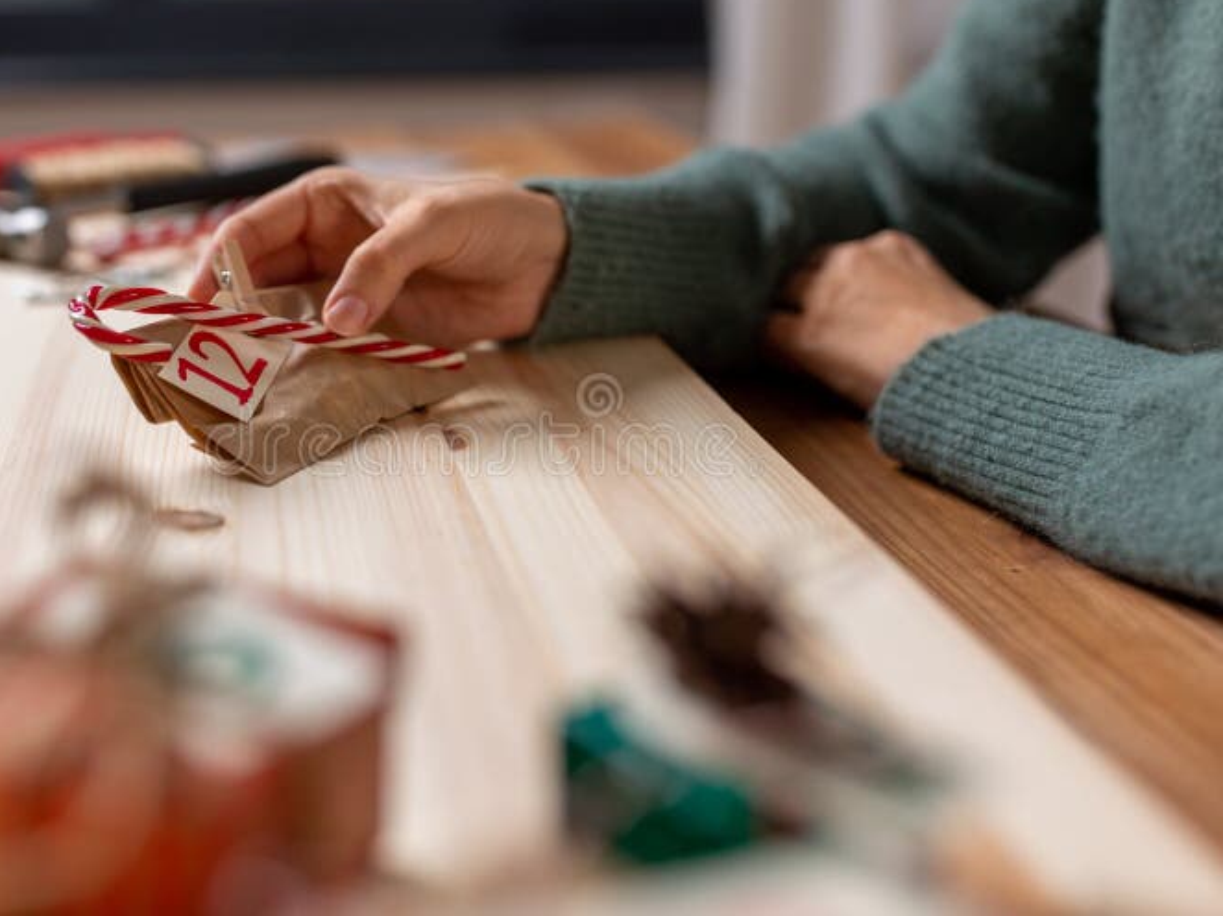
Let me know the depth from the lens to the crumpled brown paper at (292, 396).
Roughly 33.0 inches from the viewpoint.

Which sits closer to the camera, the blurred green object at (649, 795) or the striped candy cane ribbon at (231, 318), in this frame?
That's the blurred green object.

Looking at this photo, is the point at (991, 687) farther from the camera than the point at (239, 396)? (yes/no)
no

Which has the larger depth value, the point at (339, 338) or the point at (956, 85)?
Farther: the point at (956, 85)

